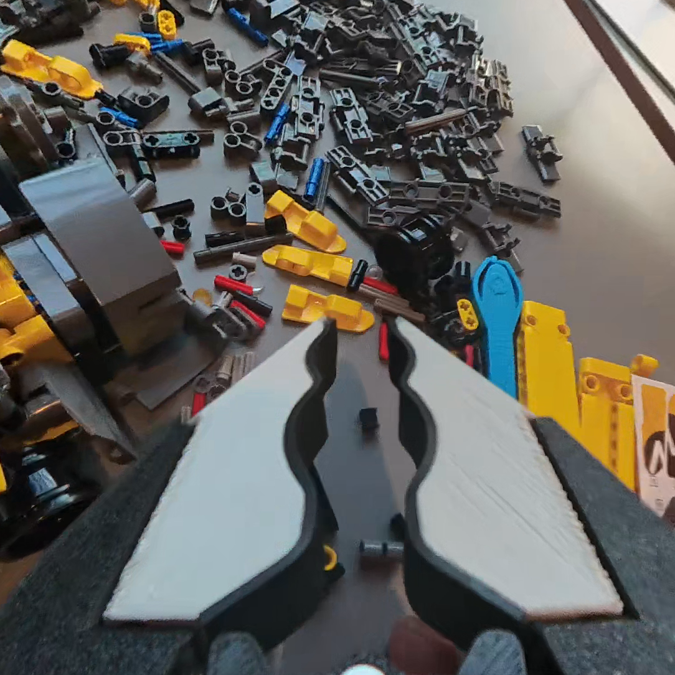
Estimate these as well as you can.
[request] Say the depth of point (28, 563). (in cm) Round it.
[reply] Point (28, 563) sits 16 centimetres from the camera.
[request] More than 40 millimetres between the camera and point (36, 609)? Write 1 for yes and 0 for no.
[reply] 1
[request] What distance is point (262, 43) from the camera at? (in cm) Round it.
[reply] Along the camera's viewing axis, point (262, 43) is 27 centimetres out.
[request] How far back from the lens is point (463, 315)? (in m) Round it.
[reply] Point (463, 315) has a depth from the camera of 0.23 metres.
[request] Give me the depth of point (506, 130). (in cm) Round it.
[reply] Point (506, 130) has a depth from the camera of 29 centimetres.
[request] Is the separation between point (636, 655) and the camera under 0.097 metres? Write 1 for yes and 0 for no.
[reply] 1
